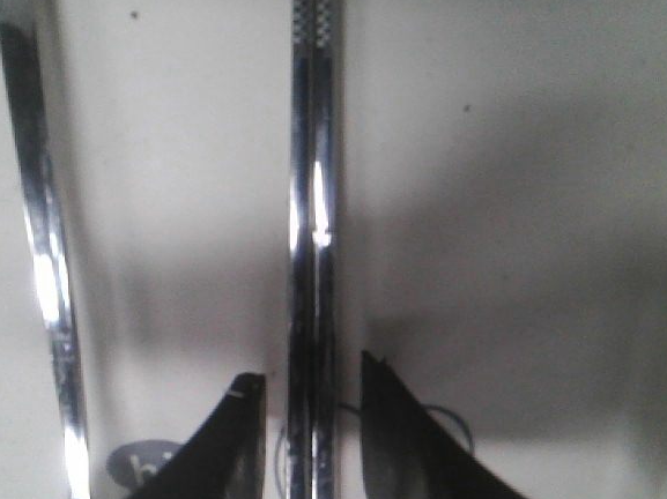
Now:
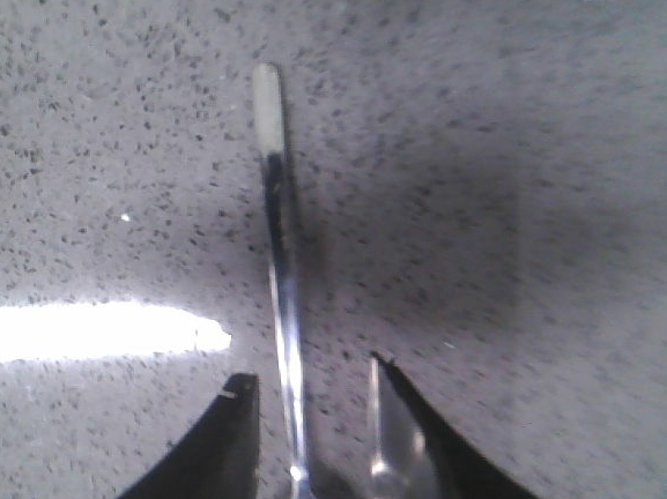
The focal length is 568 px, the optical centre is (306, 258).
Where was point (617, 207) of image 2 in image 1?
out of view
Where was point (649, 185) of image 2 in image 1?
out of view
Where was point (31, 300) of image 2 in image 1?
out of view
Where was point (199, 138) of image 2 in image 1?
out of view
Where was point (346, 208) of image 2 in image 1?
out of view
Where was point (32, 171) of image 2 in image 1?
out of view
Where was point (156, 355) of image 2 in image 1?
out of view
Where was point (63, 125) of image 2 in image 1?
out of view
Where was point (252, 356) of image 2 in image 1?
out of view
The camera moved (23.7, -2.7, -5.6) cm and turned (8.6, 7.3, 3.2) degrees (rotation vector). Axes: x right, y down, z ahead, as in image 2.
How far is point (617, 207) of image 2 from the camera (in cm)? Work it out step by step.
In image 1: out of view, so can't triangulate
Depth ~ 19.5 cm
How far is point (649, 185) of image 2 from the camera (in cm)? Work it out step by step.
In image 1: out of view, so can't triangulate
Depth ~ 19.4 cm
